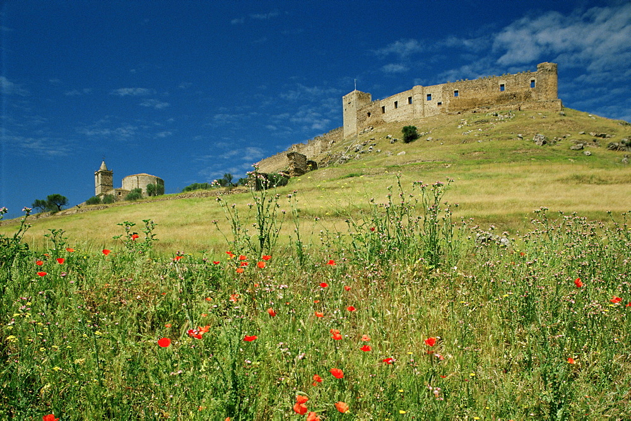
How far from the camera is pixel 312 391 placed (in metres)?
2.22

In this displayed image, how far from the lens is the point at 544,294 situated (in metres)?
3.60

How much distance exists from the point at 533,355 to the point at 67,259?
5013 mm

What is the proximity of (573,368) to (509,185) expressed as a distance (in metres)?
19.7

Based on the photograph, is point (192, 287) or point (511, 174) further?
point (511, 174)

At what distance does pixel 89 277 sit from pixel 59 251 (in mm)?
1063

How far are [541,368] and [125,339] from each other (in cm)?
293

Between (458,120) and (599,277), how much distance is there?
57.1 m

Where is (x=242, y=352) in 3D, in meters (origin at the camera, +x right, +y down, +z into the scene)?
(-0.53, 1.02, 2.48)

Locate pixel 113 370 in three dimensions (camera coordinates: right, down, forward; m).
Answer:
(-1.45, 1.15, 2.47)

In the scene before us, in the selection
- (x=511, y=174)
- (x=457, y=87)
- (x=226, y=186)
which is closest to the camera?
(x=511, y=174)

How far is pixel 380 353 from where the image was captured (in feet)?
8.67

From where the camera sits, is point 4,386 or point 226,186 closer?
point 4,386

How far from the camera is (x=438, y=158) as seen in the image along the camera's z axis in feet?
110

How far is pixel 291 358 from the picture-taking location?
2.46 metres

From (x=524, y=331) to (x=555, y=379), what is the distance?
749mm

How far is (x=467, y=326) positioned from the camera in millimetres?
3010

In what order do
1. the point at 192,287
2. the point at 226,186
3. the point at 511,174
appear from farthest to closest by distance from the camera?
1. the point at 226,186
2. the point at 511,174
3. the point at 192,287

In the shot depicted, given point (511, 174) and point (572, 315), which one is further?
point (511, 174)

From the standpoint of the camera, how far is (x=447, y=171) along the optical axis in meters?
26.7

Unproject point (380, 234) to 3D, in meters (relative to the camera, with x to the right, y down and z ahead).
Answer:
(0.91, 0.34, 4.86)

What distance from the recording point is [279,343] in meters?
2.53

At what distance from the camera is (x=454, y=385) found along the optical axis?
2.44 meters
